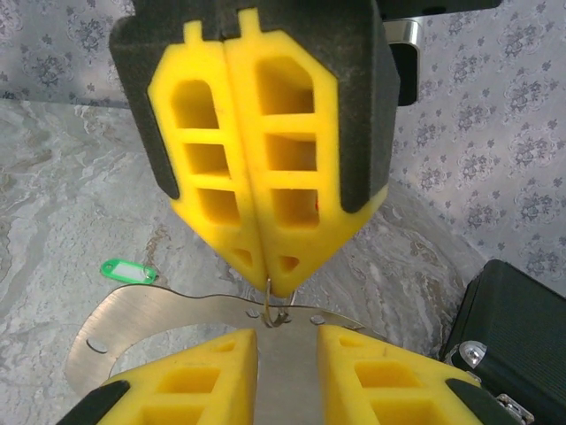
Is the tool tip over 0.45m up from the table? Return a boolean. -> false
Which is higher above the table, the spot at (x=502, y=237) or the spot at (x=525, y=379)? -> the spot at (x=525, y=379)
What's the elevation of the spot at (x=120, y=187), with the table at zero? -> 0.000m
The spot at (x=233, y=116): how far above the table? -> 0.238m
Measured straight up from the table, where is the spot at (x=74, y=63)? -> 0.048m
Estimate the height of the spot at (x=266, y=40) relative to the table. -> 0.252m
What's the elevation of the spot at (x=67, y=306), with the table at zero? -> 0.000m
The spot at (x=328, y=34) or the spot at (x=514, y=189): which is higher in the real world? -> the spot at (x=328, y=34)
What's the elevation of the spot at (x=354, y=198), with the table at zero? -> 0.232m
